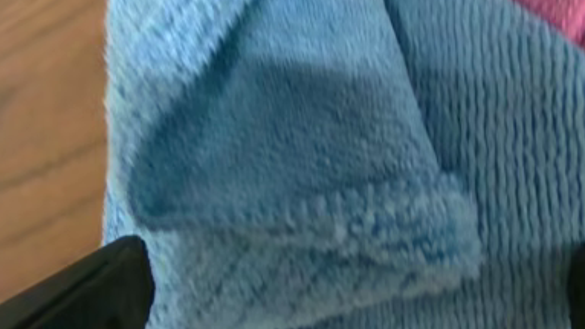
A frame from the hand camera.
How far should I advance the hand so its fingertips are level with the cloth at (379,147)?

1.3 cm

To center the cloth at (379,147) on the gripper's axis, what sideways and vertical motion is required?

0.5 cm to the right, 2.2 cm up

